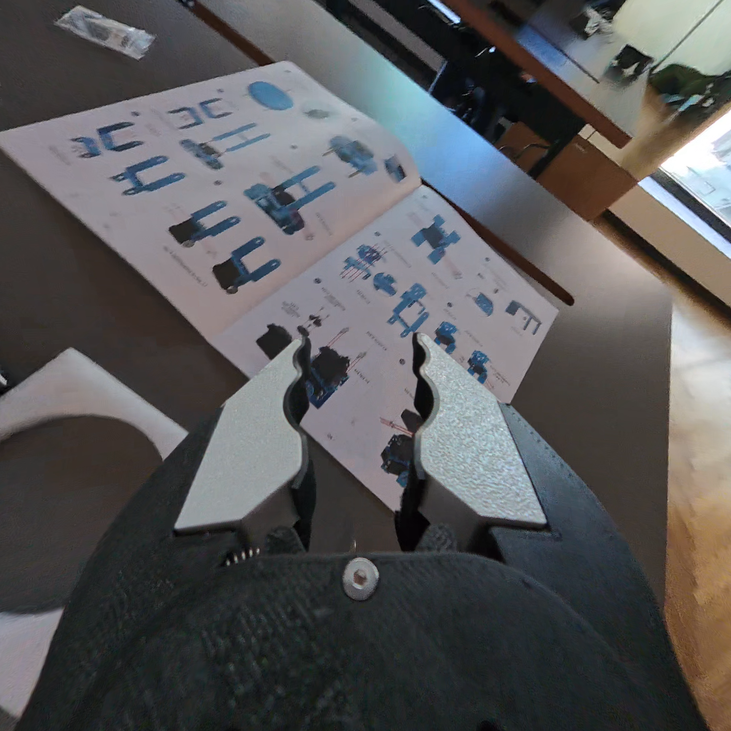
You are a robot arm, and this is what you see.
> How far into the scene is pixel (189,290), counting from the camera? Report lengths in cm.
20.8 centimetres or so.
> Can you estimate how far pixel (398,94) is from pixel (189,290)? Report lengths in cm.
approx 38.3 centimetres
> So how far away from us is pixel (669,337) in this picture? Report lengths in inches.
It's roughly 15.8 inches from the lens.
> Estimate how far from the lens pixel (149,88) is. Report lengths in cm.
Close to 26.8 centimetres.
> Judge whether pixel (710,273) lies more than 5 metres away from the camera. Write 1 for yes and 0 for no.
0
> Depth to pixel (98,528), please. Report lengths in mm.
That's 159 millimetres.
